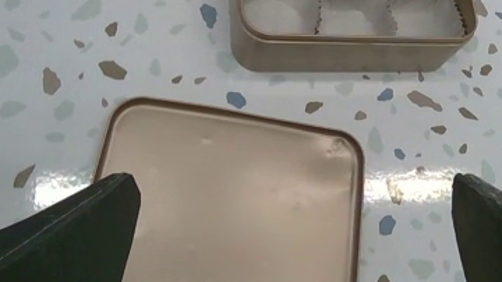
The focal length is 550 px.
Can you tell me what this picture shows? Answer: Two dark gripper fingers reach in over a flat gold-coloured lid or tray, with a gold tin holding pale dividers or liners behind it on a speckled surface.
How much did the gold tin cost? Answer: The photo can't tell me that.
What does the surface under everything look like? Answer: It is a pale, glossy surface with a terrazzo-style pattern of brown, blue and greenish chips.
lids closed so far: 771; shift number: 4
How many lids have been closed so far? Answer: 771 lids
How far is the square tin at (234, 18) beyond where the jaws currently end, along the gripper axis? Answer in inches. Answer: To be level with the square tin at (234, 18), the gripper must still advance 8.9 in.
